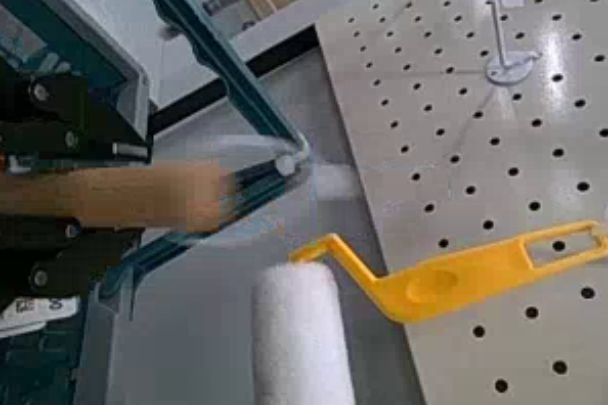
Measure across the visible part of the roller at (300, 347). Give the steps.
Actual size ≈ 4.0 cm
Edge pixels: (252, 350), (344, 345)
Apparent size = √((344 − 252)² + (350 − 345)²) = 92 px
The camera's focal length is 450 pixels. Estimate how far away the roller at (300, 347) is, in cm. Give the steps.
Depth = focal length × actual size / apparent size = 450 × 4.0 / 92 = 19.6 cm
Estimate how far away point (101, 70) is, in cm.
30.5
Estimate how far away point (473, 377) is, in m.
0.226
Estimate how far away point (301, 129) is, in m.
0.452
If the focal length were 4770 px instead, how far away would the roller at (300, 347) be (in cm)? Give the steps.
Depth = focal length × actual size / apparent size = 4770 × 4.0 / 92 = 207.4 cm
